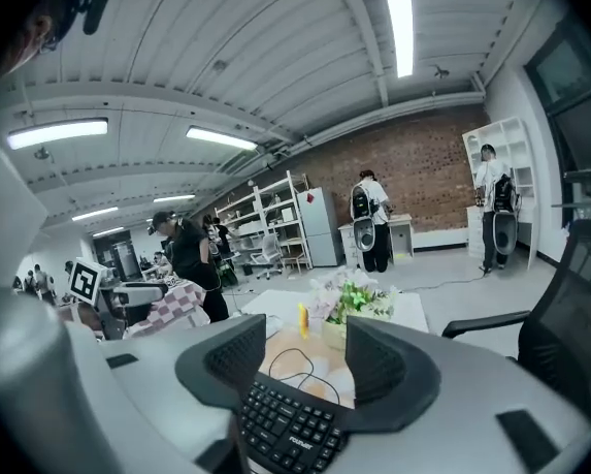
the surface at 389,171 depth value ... 251 centimetres.
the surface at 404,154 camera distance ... 227 centimetres.
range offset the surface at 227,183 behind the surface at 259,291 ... 215 centimetres.
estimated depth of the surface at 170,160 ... 264 centimetres.
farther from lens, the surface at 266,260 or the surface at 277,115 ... The surface at 266,260.
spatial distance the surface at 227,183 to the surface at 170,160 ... 223 centimetres.
